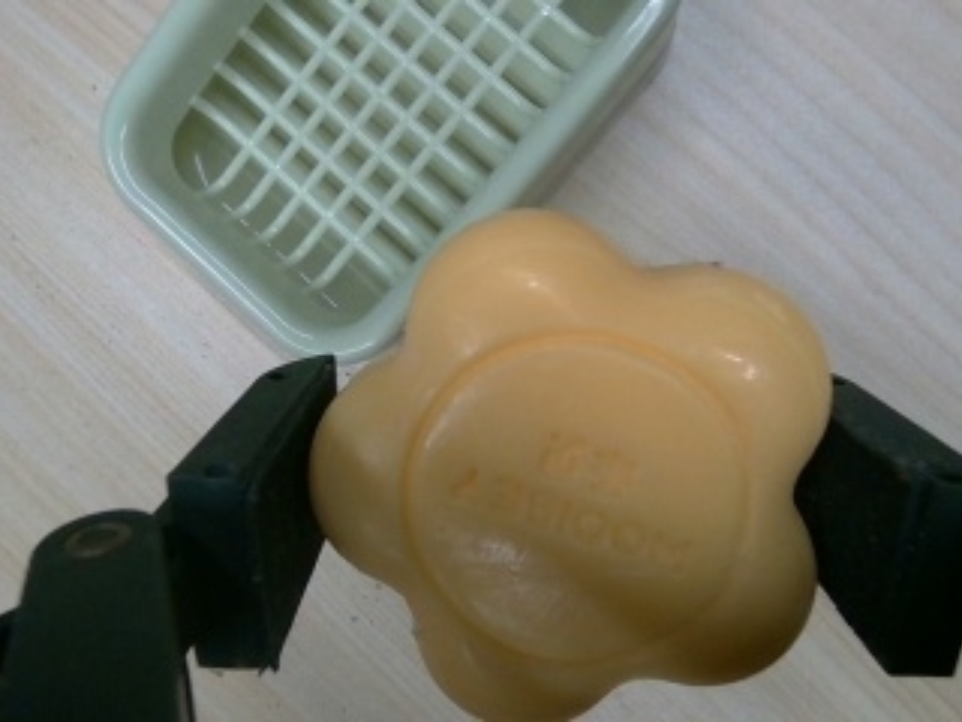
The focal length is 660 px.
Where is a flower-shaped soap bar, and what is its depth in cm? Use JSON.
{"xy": [563, 455], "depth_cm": 7.0}
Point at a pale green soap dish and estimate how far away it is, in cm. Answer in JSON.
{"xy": [332, 127], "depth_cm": 16.0}
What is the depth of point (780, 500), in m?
0.07
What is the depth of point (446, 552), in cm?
7.3
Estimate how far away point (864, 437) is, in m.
0.07
